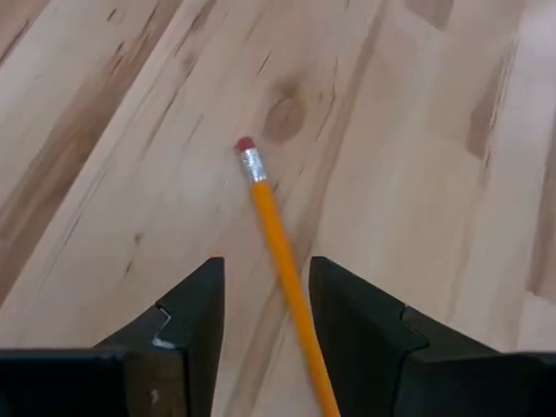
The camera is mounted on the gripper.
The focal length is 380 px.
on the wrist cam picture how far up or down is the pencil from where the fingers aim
Up 0.6 cm.
